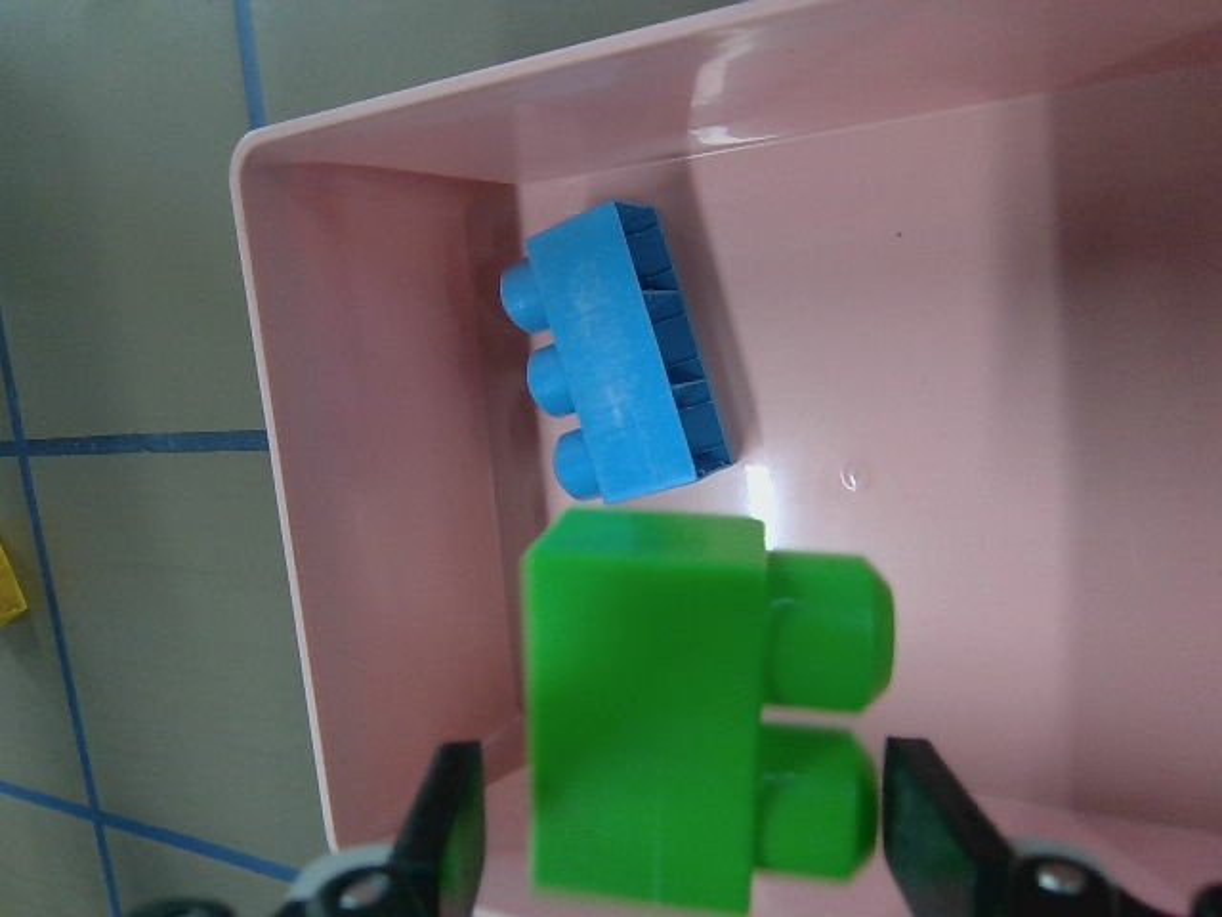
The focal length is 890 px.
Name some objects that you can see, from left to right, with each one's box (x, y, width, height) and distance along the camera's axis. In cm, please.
1. yellow toy block: [0, 546, 29, 81]; 55.8 cm
2. pink plastic bin: [233, 0, 989, 915]; 27.2 cm
3. blue toy block: [500, 201, 233, 301]; 29.2 cm

